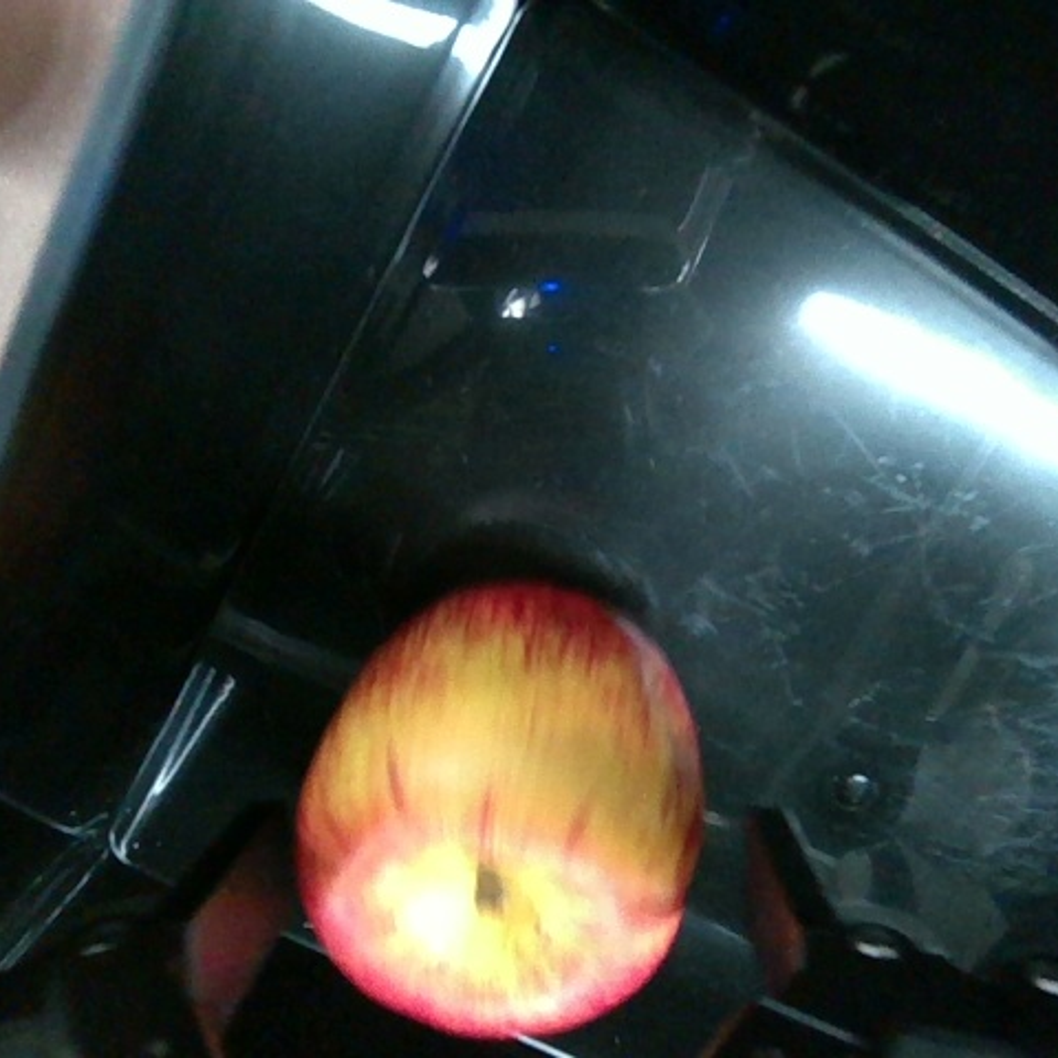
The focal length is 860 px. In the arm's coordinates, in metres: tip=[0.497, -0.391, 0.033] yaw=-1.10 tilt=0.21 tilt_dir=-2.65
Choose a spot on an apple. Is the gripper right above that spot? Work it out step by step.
Apple: at (501, 836)
Going straight down, the gripper lands at: (515, 861)
Gap right in the image ~ 0.001 m
Gap up in the image ~ 0.030 m
Image right, in the arm's axes = (cos(yaw), sin(yaw)) = (cos(-1.10), sin(-1.10)) = (0.454, -0.891)
Image up, in the arm's axes = (-sin(yaw), cos(yaw)) = (0.891, 0.454)
Move = gap right * image right + gap up * image up = 0.001 * (0.454, -0.891) + 0.030 * (0.891, 0.454) = (0.027, 0.013) m
New position = tip + move = (0.497, -0.391) + (0.027, 0.013) = (0.524, -0.378) m
Distance to move = sqrt(0.027**2 + 0.013**2) = 0.030 m
Lined up (within 0.02 m)? 0.030 >= 0.02, so no
